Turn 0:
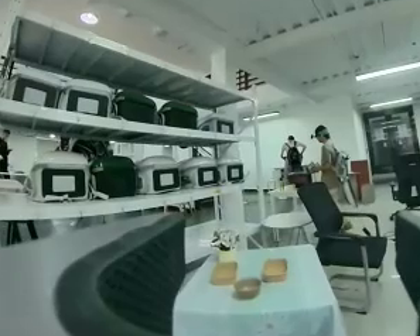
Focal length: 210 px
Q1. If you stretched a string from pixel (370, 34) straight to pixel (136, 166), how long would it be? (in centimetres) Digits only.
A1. 320

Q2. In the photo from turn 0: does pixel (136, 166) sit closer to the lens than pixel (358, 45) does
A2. Yes.

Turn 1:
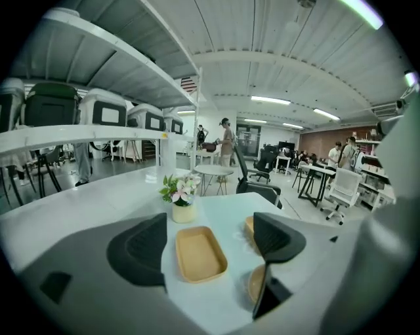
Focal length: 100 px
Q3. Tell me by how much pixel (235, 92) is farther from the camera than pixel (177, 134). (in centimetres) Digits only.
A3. 202

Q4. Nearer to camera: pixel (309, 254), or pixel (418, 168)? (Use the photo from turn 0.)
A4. pixel (309, 254)

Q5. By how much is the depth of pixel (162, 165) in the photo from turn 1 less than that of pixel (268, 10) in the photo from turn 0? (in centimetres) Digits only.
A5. 54

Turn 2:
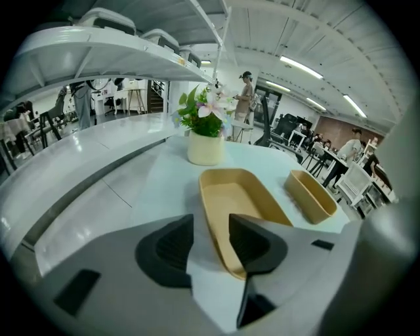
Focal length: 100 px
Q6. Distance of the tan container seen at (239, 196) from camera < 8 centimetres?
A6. No.

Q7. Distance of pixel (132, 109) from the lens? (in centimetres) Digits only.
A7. 230

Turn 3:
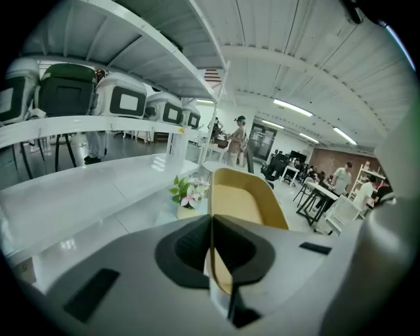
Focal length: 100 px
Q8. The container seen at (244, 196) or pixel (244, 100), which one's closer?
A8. container seen at (244, 196)

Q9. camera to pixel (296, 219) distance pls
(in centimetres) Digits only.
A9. 153

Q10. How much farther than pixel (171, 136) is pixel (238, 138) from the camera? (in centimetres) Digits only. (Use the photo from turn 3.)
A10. 94

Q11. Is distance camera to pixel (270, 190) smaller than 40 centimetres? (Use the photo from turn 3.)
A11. Yes.

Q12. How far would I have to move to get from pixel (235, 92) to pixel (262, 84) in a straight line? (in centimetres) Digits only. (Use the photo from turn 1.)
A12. 96

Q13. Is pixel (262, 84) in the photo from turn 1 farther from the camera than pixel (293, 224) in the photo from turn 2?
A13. Yes.

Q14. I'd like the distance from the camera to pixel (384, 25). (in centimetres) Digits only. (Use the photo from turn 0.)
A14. 171

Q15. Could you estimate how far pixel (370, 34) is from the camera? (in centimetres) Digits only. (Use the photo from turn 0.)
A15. 195

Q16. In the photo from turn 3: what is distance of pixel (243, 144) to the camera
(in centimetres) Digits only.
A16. 236

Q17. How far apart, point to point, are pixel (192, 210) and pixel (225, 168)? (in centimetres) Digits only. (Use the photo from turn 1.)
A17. 100

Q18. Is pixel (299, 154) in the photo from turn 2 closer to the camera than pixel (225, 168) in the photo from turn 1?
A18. Yes.

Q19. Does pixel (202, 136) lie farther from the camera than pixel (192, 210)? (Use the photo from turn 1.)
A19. Yes.

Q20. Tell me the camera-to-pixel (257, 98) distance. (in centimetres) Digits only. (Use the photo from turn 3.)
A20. 297

